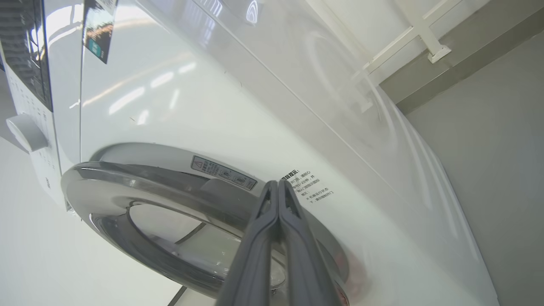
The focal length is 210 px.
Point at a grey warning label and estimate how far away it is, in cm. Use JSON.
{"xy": [201, 165], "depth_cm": 20.6}
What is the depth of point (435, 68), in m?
0.71
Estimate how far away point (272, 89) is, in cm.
17.5
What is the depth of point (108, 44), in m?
0.14
